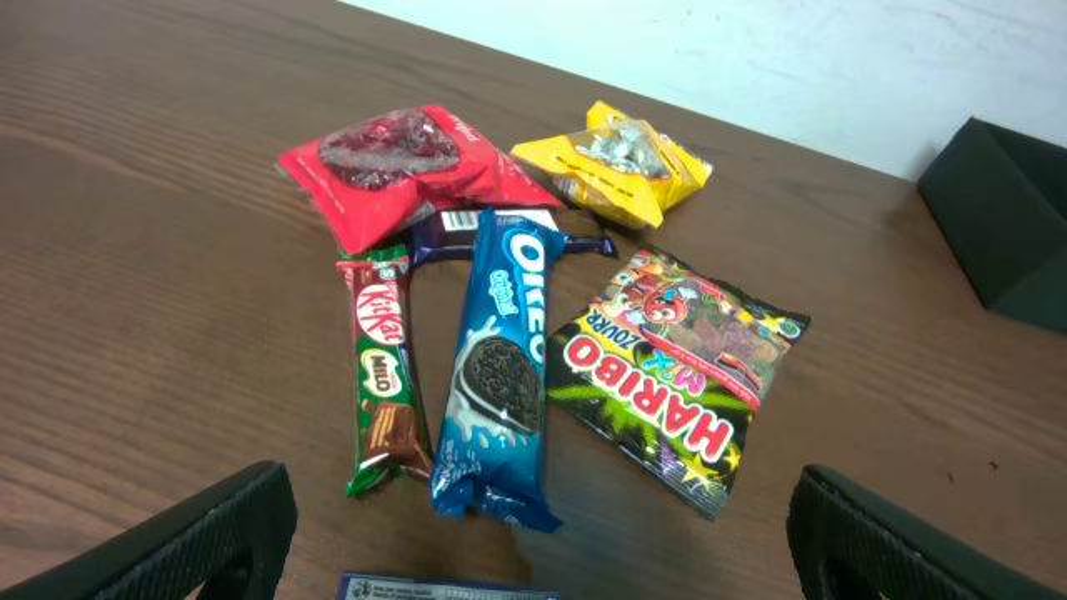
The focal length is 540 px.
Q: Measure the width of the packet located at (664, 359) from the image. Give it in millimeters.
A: 112 millimeters
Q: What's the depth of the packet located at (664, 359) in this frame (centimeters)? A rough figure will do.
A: 30 centimeters
